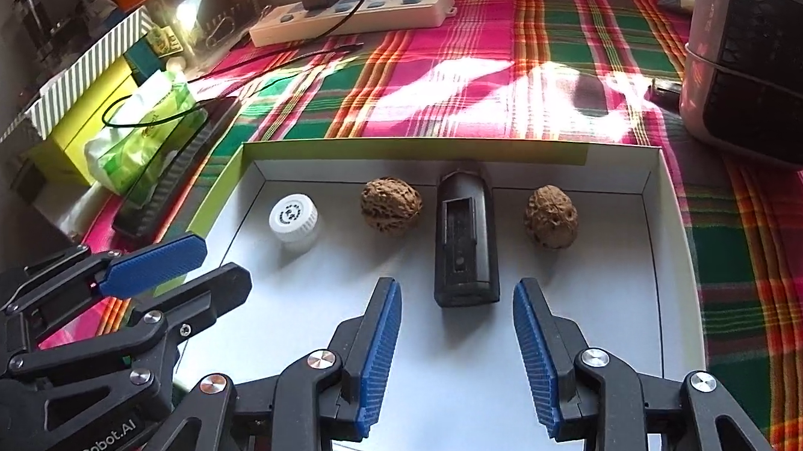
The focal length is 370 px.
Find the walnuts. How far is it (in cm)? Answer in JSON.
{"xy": [392, 205], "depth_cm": 17.0}
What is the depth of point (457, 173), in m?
0.182
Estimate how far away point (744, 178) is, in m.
0.180
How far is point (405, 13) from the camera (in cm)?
33.8
